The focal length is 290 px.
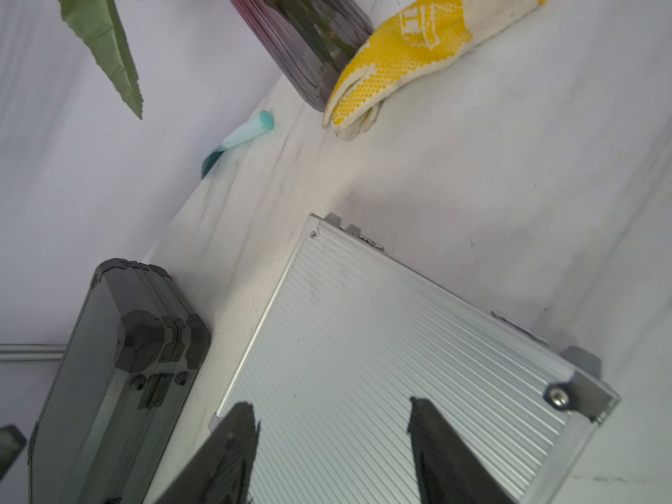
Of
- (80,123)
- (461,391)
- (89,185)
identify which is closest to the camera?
(461,391)

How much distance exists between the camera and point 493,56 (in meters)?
0.257

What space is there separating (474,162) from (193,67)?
402 millimetres

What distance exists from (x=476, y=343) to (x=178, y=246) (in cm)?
51.5

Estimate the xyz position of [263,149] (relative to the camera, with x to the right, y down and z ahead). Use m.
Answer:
(-0.109, -0.143, 0.434)

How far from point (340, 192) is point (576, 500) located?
281 mm

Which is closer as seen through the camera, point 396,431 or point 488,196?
point 396,431

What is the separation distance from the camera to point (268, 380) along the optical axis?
24.3 cm

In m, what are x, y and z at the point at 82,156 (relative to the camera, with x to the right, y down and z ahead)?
(-0.395, -0.138, 0.444)

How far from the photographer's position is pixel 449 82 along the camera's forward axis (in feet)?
0.908

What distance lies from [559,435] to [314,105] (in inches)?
13.48

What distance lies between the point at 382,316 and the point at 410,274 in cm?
3.2

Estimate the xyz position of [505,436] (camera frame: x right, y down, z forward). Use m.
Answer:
(0.083, 0.084, 0.145)

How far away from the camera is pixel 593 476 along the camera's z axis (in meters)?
0.166

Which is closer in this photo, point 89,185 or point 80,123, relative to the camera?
point 80,123

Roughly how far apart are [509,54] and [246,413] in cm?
31.0

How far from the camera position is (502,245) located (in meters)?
0.219

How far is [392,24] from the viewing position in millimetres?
284

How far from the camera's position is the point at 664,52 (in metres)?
0.191

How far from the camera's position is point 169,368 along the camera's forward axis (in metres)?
0.361

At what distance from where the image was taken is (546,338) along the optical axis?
0.192 meters

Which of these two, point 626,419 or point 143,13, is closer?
point 626,419

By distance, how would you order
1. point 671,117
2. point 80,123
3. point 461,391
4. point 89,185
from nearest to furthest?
point 461,391 → point 671,117 → point 80,123 → point 89,185
